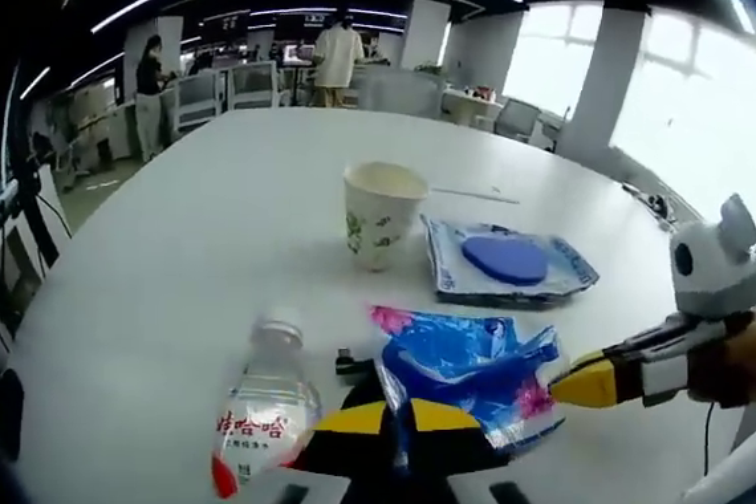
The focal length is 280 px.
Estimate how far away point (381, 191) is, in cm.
24.5
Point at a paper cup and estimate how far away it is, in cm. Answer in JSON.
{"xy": [382, 212], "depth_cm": 20.7}
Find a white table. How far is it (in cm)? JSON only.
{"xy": [165, 268], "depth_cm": 20.4}
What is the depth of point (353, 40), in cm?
176.7
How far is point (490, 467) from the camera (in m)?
0.063
